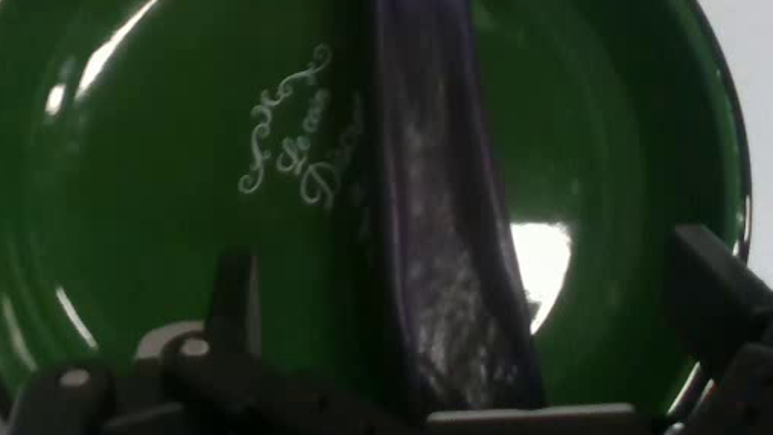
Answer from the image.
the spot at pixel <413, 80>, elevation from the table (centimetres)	3.8
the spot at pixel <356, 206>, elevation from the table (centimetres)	0.0
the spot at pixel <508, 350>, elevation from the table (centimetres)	3.5
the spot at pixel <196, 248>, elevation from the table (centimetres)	0.0
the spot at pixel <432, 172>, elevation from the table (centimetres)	3.7
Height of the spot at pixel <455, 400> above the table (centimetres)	3.5
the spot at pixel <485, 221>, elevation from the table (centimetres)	3.7
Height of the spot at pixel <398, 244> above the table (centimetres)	3.7
